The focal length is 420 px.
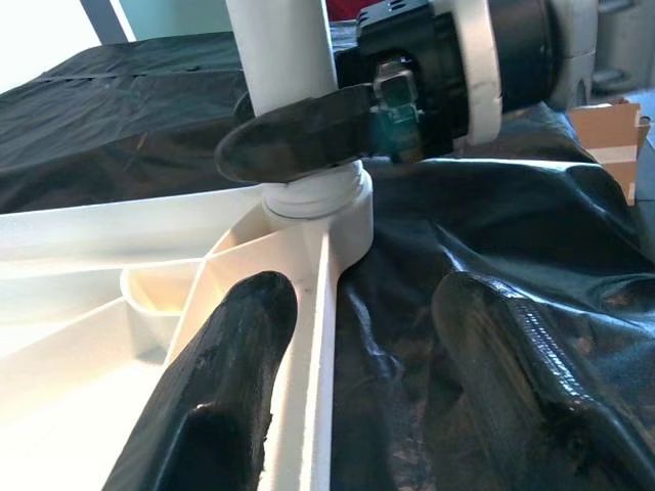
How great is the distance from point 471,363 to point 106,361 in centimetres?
12.4

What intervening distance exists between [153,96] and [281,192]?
0.27 metres

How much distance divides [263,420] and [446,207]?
0.16 meters

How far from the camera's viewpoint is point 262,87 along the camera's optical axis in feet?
0.48

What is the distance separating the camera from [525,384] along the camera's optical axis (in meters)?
0.06

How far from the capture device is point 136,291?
15.8 cm

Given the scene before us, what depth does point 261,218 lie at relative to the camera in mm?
180

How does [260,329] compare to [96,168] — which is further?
[96,168]

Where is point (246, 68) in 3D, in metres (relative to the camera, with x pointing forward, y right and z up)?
(0.147, -0.030, 0.063)

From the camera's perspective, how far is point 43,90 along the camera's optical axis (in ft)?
1.48

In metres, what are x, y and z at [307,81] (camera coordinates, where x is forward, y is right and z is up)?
(0.143, -0.008, 0.057)

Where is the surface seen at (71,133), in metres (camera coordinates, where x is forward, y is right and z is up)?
(0.338, -0.214, 0.092)

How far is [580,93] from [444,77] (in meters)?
0.05

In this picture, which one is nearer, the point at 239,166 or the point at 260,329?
the point at 260,329

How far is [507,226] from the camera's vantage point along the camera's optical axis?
0.19 metres

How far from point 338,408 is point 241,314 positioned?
71mm

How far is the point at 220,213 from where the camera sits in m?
0.19

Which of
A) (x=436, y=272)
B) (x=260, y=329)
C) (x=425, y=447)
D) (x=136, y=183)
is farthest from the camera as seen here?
(x=136, y=183)

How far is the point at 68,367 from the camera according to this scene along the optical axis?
14.1 cm

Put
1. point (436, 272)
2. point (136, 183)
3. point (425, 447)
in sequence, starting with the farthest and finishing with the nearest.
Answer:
point (136, 183), point (436, 272), point (425, 447)

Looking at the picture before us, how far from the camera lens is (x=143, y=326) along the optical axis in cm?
14.8

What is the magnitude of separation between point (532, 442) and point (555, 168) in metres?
0.18

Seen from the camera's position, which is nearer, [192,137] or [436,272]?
[436,272]
